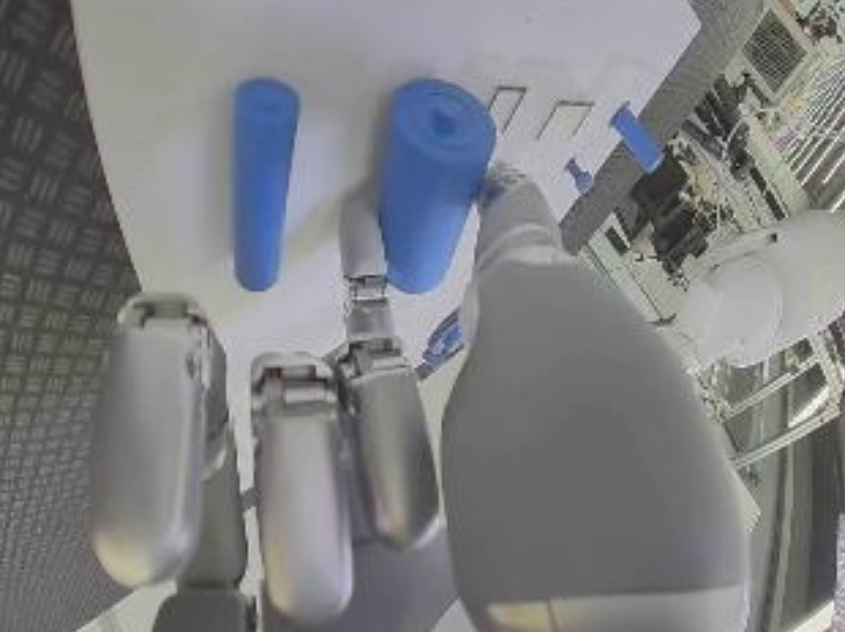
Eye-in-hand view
How long is the thinner blue peg, measured along its longest visible side? Answer in centimetres.
4.9
Locate the thick blue cylinder and estimate the distance from the camera (centimetres).
column 429, row 181, 10.3 centimeters
